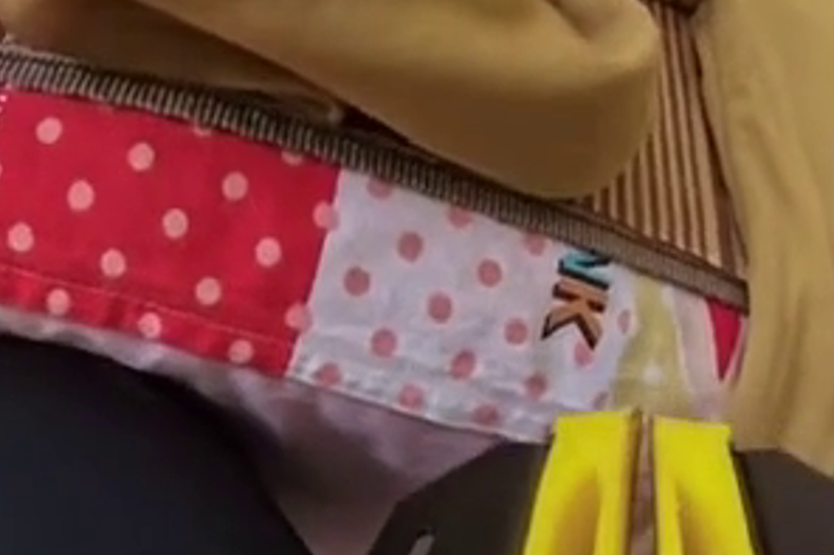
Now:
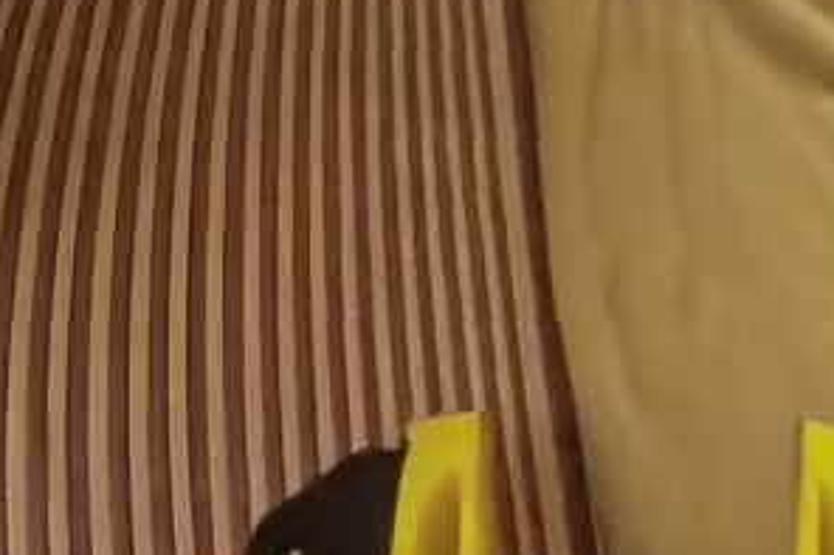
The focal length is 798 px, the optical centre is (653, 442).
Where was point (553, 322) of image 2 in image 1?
[713, 134]
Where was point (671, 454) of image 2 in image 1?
[781, 202]
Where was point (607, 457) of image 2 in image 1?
[743, 195]
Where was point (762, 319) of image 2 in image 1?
out of view
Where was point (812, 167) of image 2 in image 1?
out of view
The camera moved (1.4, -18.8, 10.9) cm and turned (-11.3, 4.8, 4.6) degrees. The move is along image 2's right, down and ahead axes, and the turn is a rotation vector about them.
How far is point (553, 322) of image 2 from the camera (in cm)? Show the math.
Match in image 1: (713, 134)
Lens distortion: too large to triangulate
Estimated depth ≈ 23.1 cm
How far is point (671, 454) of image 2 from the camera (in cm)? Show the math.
Match in image 1: (781, 202)
Lens distortion: small
Corrected for the turn = (781, 202) rotated by (11.3, -4.8, -4.6) degrees = (693, 13)
Shift in y = 13 − 454 = -441 px
Pixels from centre = 13 − 442 = -429 px
Depth = (focal length × move down − pixels from centre × move ahead) ÷ shift = (798 × (-18.8) − (-429) × 10.9) ÷ (-441) = (-15002.4 − (-4676.1)) ÷ (-441) = -10326.3 ÷ (-441) = 23.4 cm
